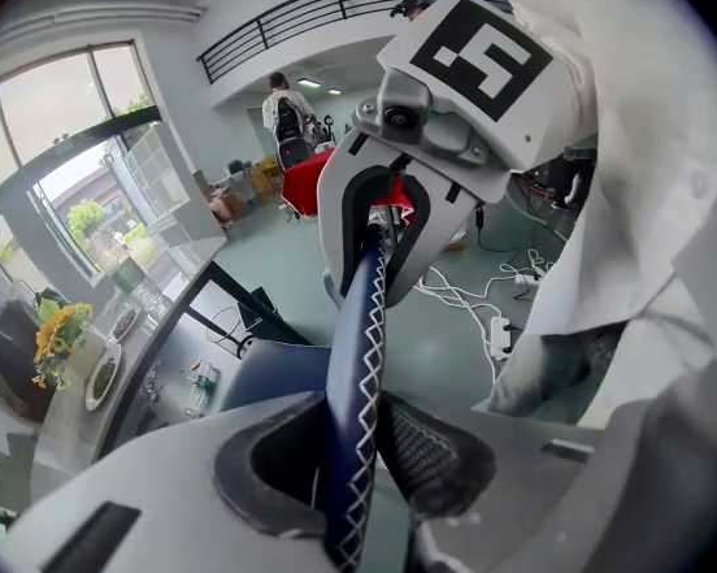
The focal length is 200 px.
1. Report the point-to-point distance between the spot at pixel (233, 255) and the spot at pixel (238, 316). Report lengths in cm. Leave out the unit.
117
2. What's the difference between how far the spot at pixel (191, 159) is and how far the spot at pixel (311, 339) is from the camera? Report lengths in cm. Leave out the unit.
150
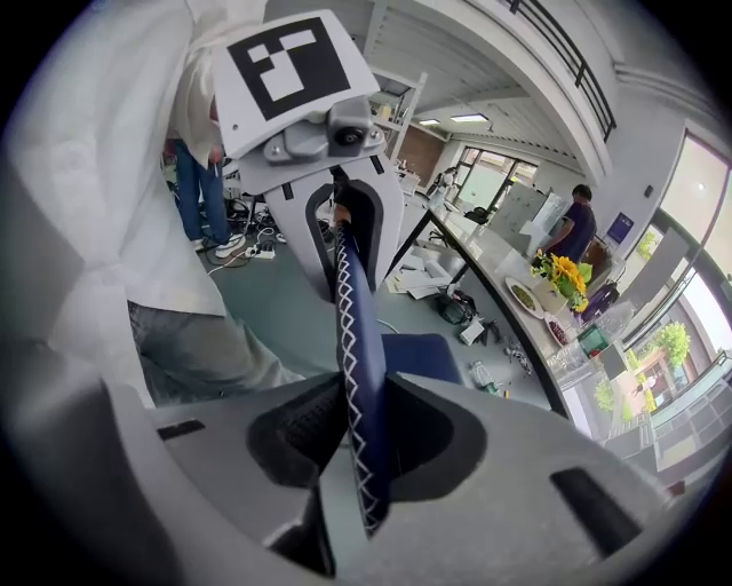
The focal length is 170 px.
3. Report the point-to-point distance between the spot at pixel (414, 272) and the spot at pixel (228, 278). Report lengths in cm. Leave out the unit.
158
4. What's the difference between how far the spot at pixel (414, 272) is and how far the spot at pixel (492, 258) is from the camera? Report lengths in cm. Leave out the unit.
110
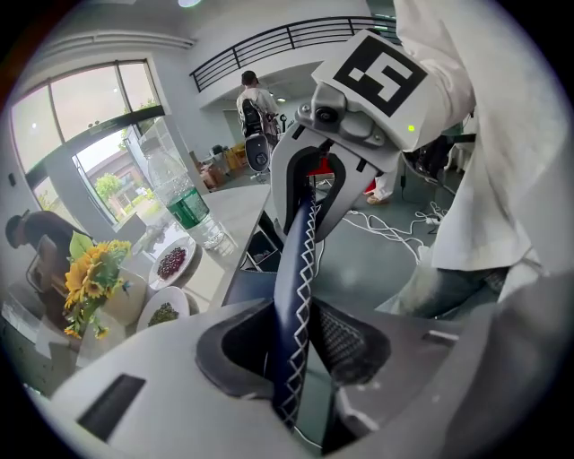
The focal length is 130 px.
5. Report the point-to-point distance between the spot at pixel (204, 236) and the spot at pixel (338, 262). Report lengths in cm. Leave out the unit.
96
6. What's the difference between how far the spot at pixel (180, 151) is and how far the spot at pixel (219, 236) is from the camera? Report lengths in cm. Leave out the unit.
168
